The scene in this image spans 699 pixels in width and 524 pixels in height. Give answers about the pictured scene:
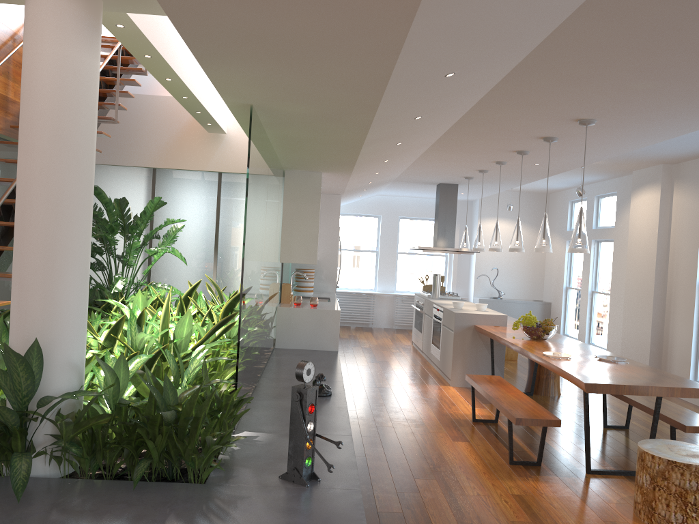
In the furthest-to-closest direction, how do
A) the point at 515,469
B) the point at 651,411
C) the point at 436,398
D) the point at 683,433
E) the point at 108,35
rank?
the point at 108,35 → the point at 436,398 → the point at 683,433 → the point at 651,411 → the point at 515,469

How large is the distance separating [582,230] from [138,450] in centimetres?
338

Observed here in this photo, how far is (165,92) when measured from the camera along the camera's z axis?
6.93 m

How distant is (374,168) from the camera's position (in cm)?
657

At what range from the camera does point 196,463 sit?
2689mm

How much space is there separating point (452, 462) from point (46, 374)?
2771mm

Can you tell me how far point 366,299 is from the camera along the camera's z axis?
11.6 metres

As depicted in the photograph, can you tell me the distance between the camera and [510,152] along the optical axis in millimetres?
6042

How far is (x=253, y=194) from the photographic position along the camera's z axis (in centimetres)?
379

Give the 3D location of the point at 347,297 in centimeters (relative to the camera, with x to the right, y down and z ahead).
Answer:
(-5, 69, 1158)

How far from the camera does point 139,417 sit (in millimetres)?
2786

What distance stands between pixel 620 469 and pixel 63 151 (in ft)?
13.6

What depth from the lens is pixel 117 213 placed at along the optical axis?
19.1 feet

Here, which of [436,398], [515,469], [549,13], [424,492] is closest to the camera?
[549,13]

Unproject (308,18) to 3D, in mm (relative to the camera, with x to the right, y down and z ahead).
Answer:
(-146, -858, 2134)

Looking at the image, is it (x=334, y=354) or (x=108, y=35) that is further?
(x=108, y=35)

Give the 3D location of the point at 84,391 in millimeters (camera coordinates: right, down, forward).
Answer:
(-1197, 587, 2733)

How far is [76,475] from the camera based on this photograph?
2802 millimetres

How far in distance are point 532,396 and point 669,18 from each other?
471cm

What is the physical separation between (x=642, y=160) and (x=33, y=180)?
660cm

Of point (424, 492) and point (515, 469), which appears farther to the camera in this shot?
point (515, 469)

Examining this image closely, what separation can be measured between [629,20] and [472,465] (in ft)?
9.77

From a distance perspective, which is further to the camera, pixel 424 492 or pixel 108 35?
pixel 108 35
